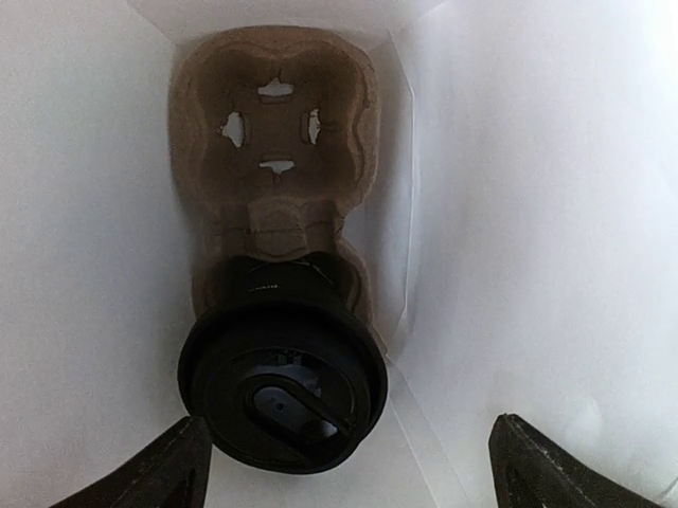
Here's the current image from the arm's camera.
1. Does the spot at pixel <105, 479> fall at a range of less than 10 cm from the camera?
yes
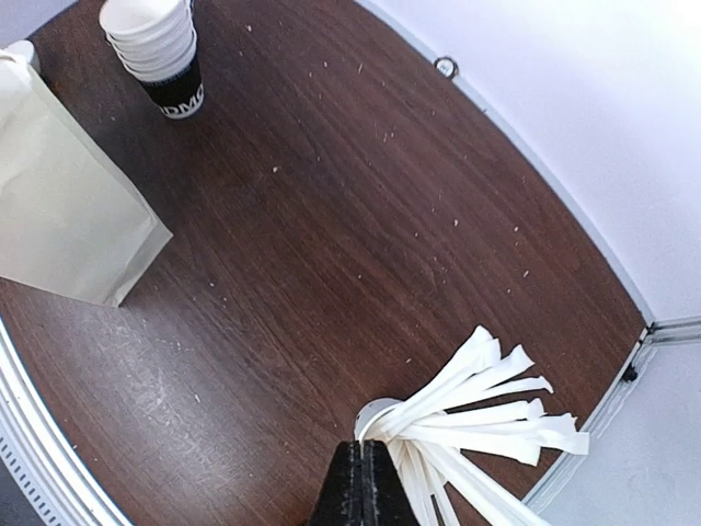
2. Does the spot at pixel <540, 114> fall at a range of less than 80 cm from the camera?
yes
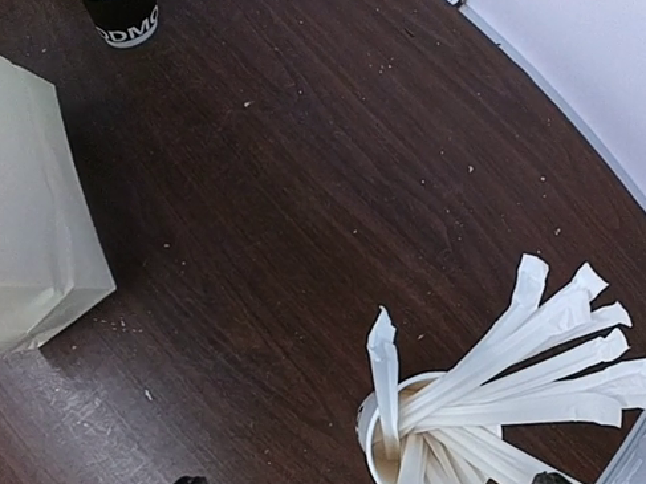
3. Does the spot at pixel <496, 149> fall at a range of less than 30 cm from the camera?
no
